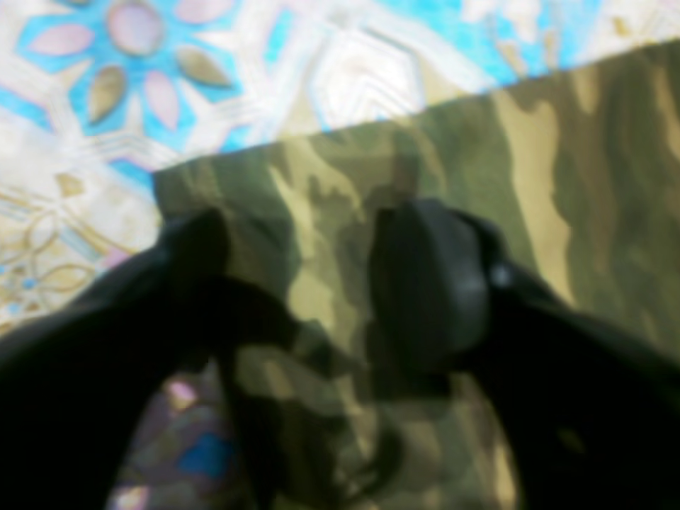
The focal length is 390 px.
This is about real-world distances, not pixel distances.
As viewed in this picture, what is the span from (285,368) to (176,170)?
6.1 centimetres

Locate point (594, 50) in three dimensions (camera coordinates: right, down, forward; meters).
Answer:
(0.081, -0.065, 0.125)

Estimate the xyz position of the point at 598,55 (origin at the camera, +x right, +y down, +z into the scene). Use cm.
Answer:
(8.3, -6.4, 12.5)

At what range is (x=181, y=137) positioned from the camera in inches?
4.05

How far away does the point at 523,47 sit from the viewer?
0.12 metres

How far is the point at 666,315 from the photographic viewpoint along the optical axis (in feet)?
0.39

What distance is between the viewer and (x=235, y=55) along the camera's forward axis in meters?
0.10

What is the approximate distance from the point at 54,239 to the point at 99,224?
0.039ft

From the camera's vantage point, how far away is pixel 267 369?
10.1 cm

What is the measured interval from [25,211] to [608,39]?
0.589 ft

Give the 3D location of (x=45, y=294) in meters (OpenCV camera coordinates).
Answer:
(-0.078, 0.010, 0.098)

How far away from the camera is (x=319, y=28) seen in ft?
0.36

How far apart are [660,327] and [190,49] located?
159mm

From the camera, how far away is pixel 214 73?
0.10m

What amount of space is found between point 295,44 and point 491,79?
0.199ft

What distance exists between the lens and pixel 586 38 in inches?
4.88

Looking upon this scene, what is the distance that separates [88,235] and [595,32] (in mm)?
164

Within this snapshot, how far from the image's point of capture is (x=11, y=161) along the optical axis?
95mm
